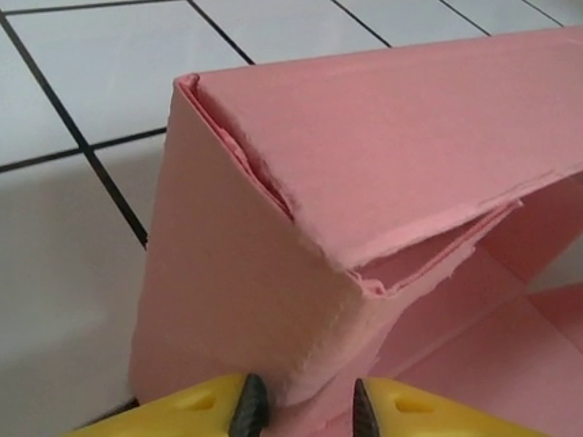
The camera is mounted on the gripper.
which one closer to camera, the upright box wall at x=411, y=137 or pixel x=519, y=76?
upright box wall at x=411, y=137
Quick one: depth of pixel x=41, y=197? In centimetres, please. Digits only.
18.5
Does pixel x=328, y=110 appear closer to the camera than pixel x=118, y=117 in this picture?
yep
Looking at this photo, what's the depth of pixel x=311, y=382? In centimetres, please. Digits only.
8.1
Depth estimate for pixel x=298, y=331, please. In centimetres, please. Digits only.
7.6
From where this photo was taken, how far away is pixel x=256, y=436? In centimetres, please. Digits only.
8.7
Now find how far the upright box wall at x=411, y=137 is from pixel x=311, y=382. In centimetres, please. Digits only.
4.1
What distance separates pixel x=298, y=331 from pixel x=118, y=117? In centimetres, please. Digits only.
17.3
